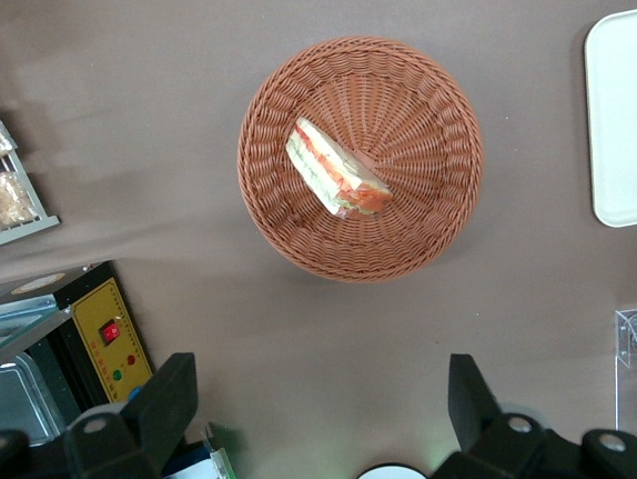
Question: As viewed from the wrist camera, by how much is the sandwich @ x=333, y=168 above or below the gripper's line?
Answer: up 59 mm

Question: Point to any basket, then give the depth in millimetres.
Answer: x=433, y=206, 561 mm

